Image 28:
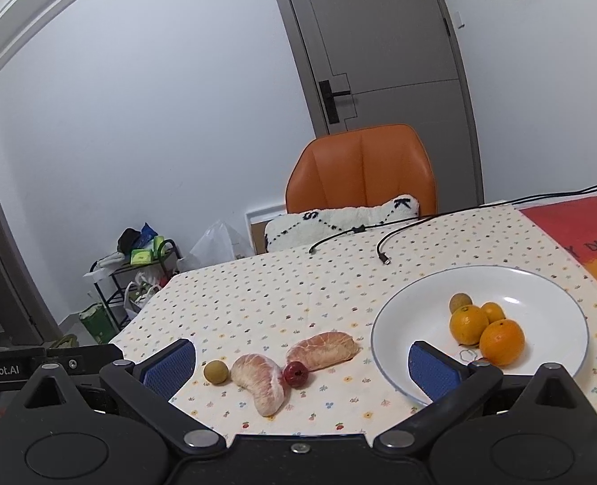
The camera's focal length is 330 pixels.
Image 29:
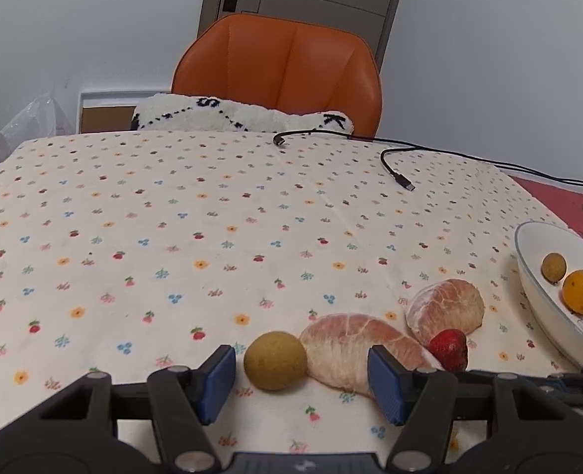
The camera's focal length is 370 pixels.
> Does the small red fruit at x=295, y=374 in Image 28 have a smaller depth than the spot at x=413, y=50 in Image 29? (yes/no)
yes
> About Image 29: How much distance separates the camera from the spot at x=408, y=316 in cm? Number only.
20.2
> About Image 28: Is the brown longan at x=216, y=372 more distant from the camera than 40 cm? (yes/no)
no
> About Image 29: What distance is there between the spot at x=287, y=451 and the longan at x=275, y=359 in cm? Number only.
4.0
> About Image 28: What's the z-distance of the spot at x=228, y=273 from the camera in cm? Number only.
62.4
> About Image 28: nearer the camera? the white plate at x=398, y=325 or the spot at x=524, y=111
white plate at x=398, y=325
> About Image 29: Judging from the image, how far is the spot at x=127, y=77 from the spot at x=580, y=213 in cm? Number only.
163.5
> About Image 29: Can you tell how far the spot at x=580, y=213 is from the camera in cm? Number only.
54.9
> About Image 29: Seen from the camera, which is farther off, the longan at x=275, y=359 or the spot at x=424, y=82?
spot at x=424, y=82
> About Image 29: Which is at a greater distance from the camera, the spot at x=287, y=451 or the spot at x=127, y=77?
spot at x=127, y=77
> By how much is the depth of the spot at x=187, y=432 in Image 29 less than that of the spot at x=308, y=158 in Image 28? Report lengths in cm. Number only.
100.0
